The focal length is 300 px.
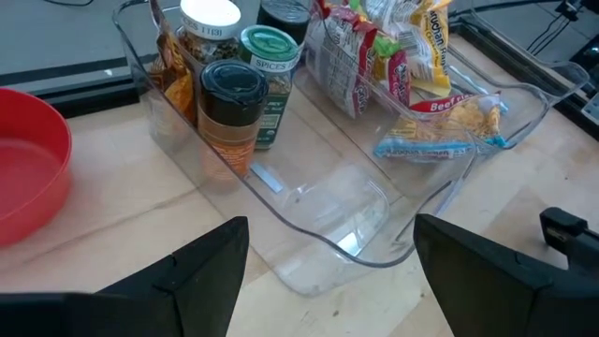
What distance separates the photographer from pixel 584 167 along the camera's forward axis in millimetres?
476

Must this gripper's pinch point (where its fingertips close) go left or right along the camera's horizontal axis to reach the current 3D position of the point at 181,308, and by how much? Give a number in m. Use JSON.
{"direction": "left", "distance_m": 0.035}

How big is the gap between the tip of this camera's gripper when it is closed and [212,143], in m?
0.136

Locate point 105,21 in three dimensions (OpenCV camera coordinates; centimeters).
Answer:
(-106.0, -80.7, 161.6)

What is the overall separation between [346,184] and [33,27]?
188.3 cm

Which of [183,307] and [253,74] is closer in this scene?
[183,307]

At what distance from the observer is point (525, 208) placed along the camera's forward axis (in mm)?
377

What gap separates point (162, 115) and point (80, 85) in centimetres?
11.1

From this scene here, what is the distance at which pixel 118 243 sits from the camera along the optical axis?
0.729 ft

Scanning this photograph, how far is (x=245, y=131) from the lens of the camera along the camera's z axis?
20.8cm

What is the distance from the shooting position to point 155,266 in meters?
0.069

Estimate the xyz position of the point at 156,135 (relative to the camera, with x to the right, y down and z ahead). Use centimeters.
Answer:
(-12.8, -3.2, 26.6)

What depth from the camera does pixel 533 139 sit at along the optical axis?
48.0 cm

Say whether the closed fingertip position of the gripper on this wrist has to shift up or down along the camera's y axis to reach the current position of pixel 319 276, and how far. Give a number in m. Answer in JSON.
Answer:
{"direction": "down", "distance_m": 0.068}

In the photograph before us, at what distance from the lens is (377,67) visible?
0.309m

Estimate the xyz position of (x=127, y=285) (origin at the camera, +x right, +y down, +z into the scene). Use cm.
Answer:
(-3.5, 2.3, 6.0)

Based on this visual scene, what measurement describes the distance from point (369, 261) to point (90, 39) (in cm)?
182.9

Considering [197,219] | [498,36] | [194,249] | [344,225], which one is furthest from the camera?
[498,36]

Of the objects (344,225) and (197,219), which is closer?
(197,219)

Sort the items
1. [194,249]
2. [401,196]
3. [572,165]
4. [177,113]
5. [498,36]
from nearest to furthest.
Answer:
[194,249], [177,113], [401,196], [572,165], [498,36]

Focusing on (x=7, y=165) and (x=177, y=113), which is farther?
(x=7, y=165)

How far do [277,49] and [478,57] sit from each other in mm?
550

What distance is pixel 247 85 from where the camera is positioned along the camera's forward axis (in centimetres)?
19.5

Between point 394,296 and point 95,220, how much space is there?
9.75 inches

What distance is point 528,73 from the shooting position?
0.593 meters

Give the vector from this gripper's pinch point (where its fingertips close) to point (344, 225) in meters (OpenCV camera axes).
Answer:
(0.030, 0.031, 0.177)

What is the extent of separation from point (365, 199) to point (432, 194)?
0.088 meters
